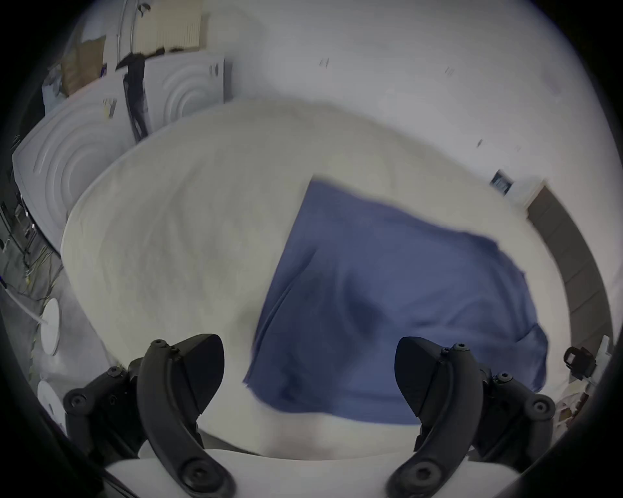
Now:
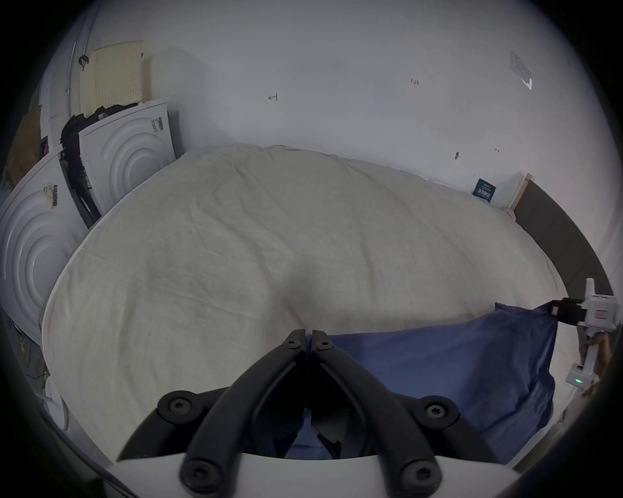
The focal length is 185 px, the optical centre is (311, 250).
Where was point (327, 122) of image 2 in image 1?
[368, 91]
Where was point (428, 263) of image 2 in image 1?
[436, 194]
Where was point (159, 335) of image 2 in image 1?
[223, 183]
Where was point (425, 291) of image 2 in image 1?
[432, 206]
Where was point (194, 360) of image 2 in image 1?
[252, 196]
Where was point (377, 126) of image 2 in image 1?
[411, 103]
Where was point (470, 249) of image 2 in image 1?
[475, 205]
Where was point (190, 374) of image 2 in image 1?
[246, 204]
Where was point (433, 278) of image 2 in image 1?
[439, 203]
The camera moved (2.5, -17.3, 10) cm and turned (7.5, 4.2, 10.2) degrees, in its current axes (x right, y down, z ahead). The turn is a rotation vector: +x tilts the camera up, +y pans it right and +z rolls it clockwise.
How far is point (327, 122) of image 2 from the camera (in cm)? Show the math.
In image 1: (368, 91)
Lens distortion: too large to triangulate
Depth ≈ 74.0 cm
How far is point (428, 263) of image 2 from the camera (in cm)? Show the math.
In image 1: (436, 194)
Lens distortion: too large to triangulate
Depth ≈ 34.2 cm
